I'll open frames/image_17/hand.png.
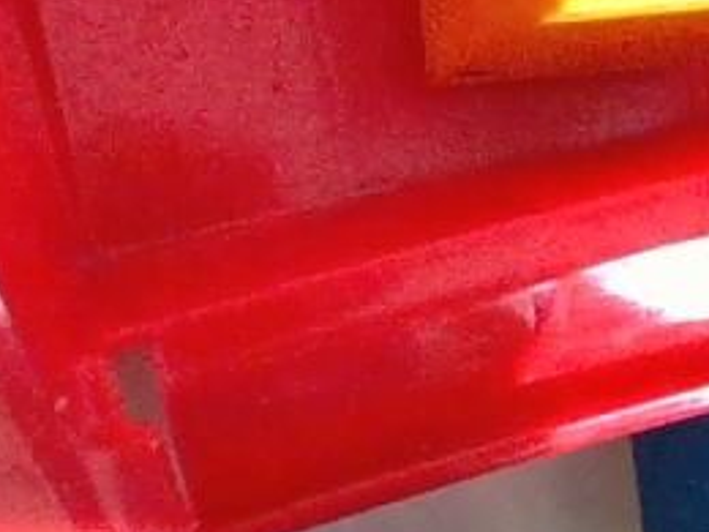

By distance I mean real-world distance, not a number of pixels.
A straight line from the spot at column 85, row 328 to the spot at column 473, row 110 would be 6.1 cm long.
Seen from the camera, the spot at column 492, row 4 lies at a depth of 8.9 cm.
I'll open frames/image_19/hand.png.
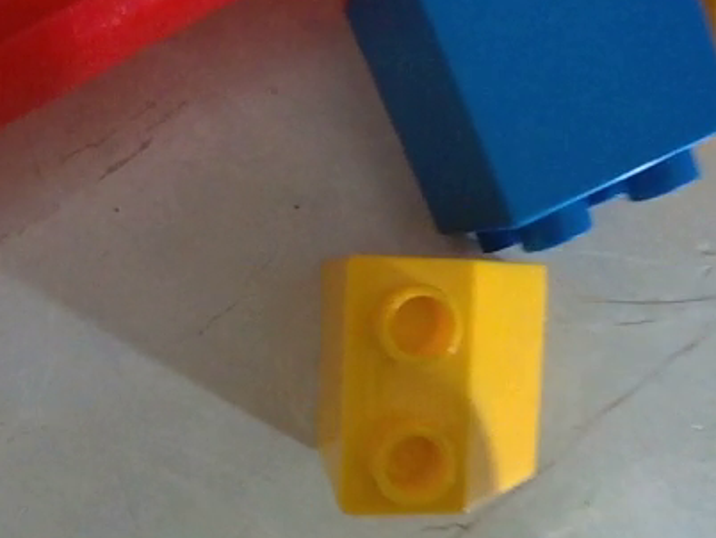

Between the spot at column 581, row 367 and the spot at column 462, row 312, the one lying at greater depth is the spot at column 581, row 367.
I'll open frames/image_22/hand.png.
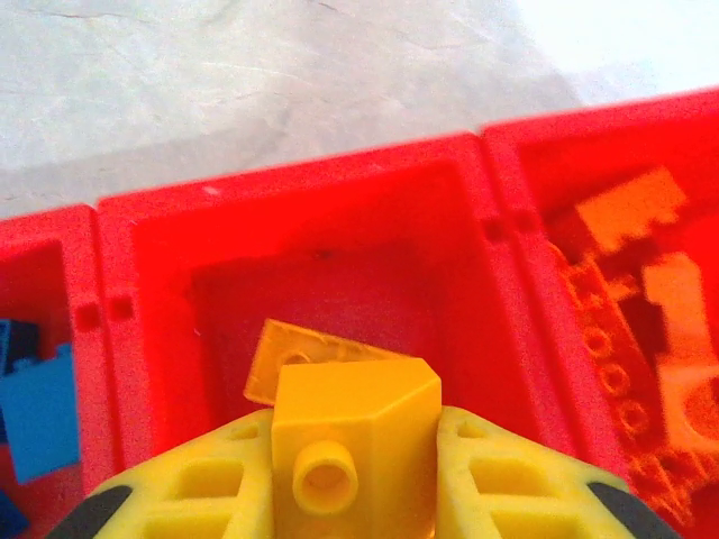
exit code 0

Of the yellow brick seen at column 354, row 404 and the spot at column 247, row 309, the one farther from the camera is the spot at column 247, row 309.
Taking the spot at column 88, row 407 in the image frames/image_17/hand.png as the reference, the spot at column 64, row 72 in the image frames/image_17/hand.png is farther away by 4.3 cm.
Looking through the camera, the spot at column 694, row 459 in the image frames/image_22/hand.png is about 17.2 cm away.
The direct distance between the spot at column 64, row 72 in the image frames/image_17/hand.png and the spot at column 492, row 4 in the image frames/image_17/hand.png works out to 4.5 cm.
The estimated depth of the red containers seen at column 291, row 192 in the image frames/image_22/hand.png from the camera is 13.4 cm.
